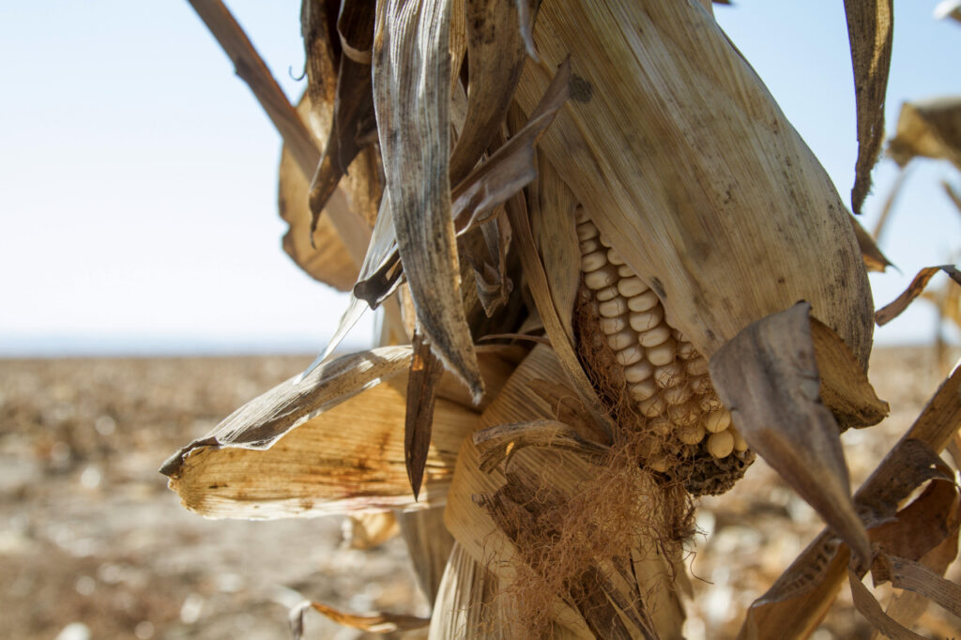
[INFO] the corn husk leaf @ (320, 448) → the corn cob @ (655, 373) length: 14 cm
[INFO] spatial distance the surface at (364, 124) to the surface at (834, 389): 20 cm
[INFO] viewer distance to the corn cob @ (655, 373): 26 cm
[INFO] distance from camera to the corn husk leaf @ (320, 448): 32 cm
[INFO] nearer item, the surface at (834, 389) vs the surface at (364, 124): the surface at (834, 389)
[INFO] distance camera to the surface at (754, 130): 24 cm
